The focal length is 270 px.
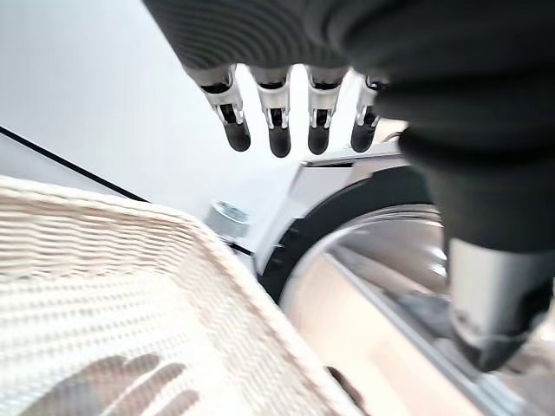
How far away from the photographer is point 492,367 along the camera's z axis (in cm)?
11.5

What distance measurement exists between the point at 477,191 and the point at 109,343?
259mm

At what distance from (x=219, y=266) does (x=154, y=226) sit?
7.7cm

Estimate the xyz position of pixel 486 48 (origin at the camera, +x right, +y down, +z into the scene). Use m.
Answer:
(0.033, -0.029, 0.045)

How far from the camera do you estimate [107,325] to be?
0.226 meters

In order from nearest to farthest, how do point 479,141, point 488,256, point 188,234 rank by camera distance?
point 479,141 < point 488,256 < point 188,234

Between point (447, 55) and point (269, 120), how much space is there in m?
0.130

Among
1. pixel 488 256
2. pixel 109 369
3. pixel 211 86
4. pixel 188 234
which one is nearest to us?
pixel 488 256

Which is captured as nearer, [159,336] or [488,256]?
[488,256]

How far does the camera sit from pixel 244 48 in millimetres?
74

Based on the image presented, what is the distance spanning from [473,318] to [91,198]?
0.875 ft

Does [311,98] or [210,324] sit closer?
[311,98]

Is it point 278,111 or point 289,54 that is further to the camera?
point 278,111

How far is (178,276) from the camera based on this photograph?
308 mm

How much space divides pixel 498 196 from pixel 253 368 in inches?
9.13

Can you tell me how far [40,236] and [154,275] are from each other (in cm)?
11.3

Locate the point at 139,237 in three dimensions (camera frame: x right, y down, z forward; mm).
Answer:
(-143, 13, 270)

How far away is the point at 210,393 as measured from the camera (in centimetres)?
22.8

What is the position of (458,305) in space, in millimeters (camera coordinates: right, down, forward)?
(66, 31, 103)

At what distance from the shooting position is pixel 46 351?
0.613 feet

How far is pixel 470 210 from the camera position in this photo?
71mm

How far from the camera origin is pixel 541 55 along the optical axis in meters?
0.044

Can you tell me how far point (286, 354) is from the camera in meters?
0.224
